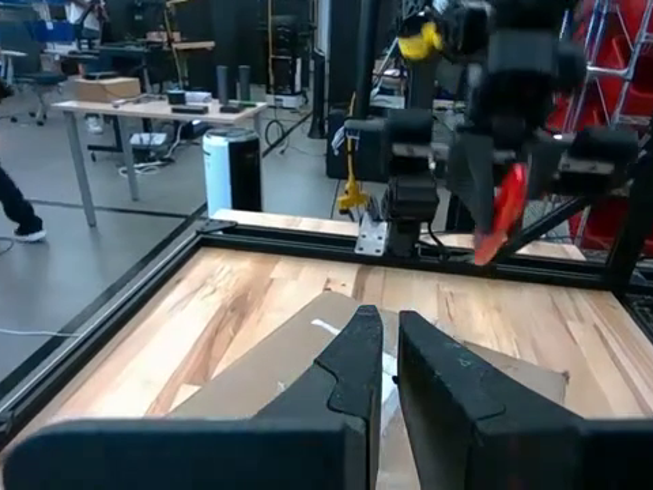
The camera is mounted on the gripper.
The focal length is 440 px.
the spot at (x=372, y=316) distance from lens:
99 millimetres
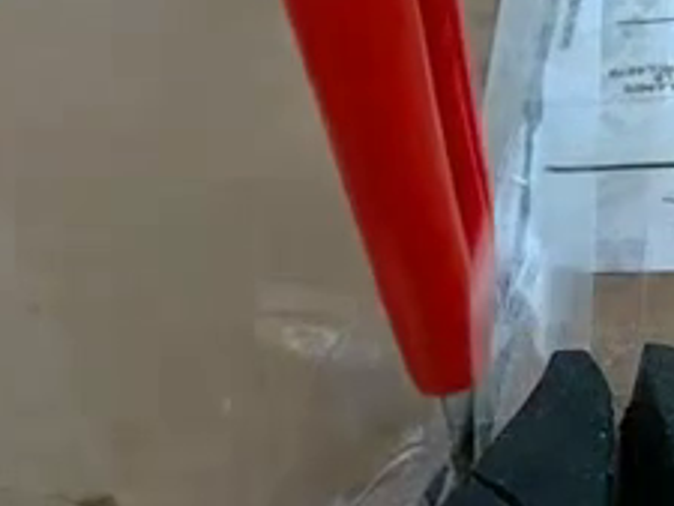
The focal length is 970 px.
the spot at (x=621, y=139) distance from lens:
149 millimetres
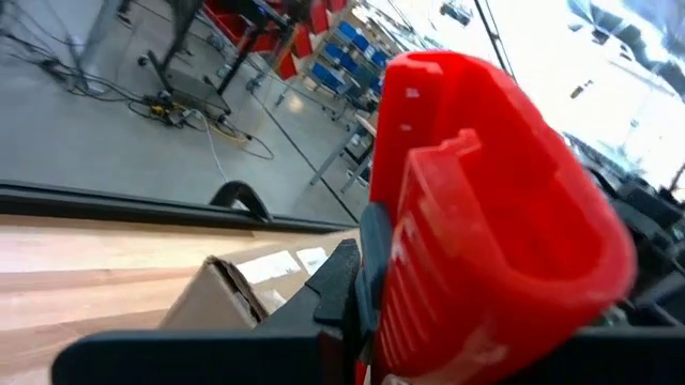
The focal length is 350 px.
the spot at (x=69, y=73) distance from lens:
1978 millimetres
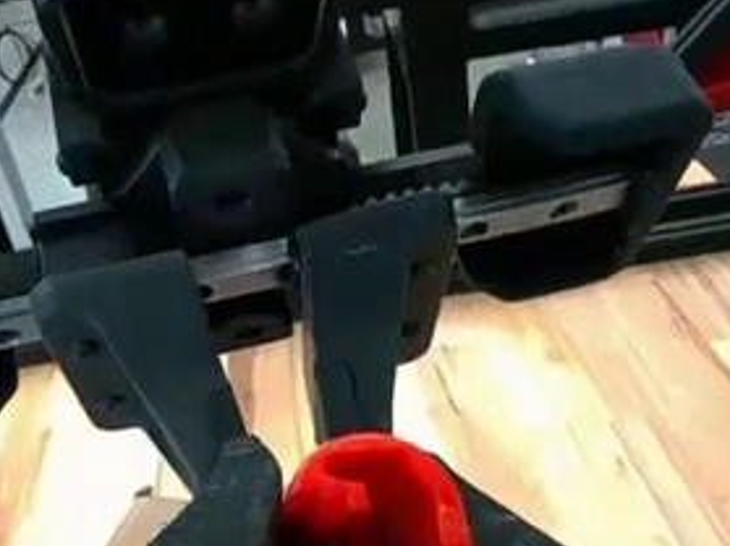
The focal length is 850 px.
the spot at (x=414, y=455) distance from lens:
81 millimetres
